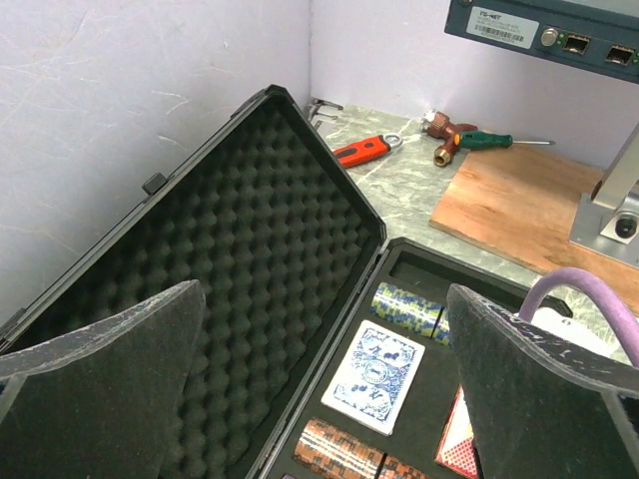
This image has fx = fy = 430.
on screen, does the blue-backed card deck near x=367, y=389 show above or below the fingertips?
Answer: below
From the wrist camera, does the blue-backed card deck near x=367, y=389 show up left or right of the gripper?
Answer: right
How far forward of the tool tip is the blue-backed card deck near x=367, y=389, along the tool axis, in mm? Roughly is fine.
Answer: ~62 mm
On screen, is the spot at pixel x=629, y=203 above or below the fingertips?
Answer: above
